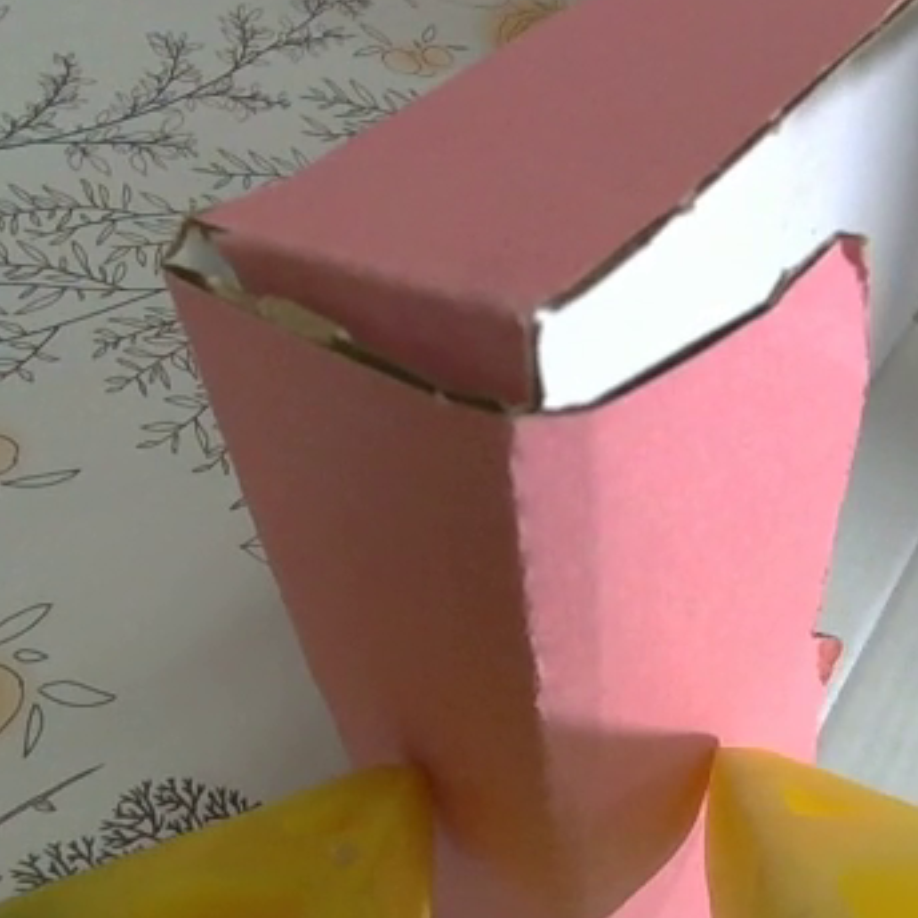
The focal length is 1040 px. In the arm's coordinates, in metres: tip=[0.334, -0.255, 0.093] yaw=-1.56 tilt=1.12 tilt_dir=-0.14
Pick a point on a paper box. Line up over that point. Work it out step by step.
Paper box: pixel (535, 385)
Going straight down, the gripper lands at: (568, 809)
Offset right in the image ~ -0.017 m
Offset up in the image ~ 0.007 m
Image right, in the arm's axes = (cos(yaw), sin(yaw)) = (cos(-1.56), sin(-1.56)) = (0.011, -1.000)
Image up, in the arm's axes = (-sin(yaw), cos(yaw)) = (1.000, 0.011)
Move = offset right * image right + offset up * image up = -0.017 * (0.011, -1.000) + 0.007 * (1.000, 0.011) = (0.007, 0.017) m
Target = tip + move = (0.334, -0.255) + (0.007, 0.017) = (0.341, -0.238) m
Length of the move = sqrt(0.007**2 + 0.017**2) = 0.018 m
Lined up already (within 0.02 m)? 0.018 < 0.02, so yes
